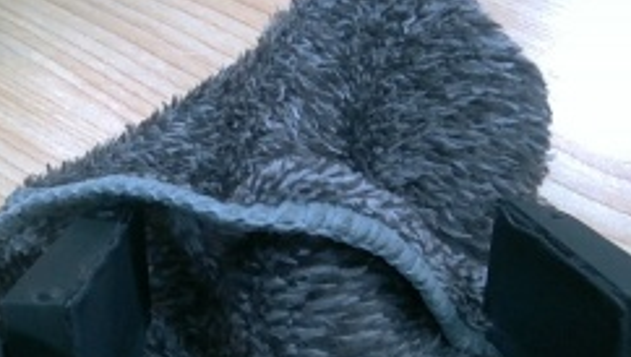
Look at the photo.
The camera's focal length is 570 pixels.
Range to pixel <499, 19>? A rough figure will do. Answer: That's 20cm.
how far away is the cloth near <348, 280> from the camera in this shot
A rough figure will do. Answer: The camera is 10cm from the cloth near <348, 280>.
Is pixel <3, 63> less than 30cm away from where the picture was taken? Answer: yes
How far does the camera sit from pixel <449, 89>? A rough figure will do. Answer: Its depth is about 13cm.
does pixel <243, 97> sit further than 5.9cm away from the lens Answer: yes
